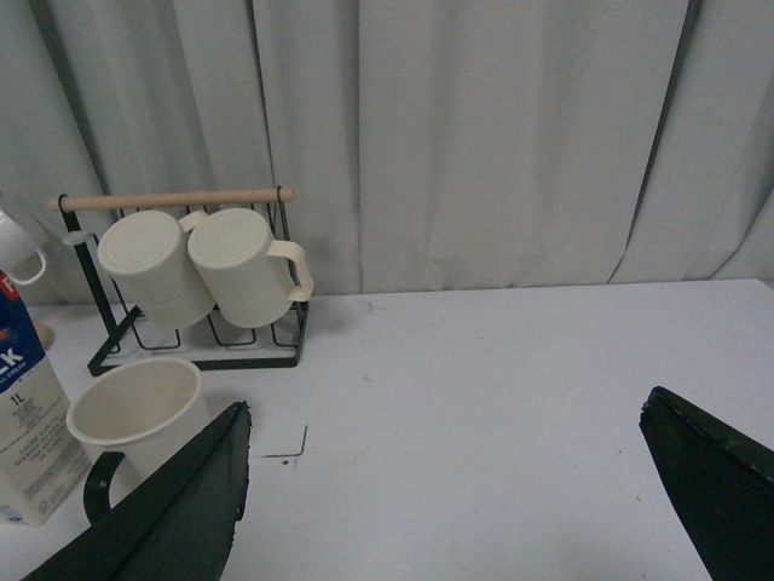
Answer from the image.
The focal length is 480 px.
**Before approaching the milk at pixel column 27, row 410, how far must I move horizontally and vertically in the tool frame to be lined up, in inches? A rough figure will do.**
left by 11 in, down by 7 in

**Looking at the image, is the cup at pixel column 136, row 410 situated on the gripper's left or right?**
left

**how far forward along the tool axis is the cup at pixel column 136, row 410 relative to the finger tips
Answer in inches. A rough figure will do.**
about 9 in

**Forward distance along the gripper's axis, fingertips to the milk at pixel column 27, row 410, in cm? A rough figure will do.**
about 18 cm

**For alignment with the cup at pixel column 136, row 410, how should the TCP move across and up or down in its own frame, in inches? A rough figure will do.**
left by 9 in, down by 8 in

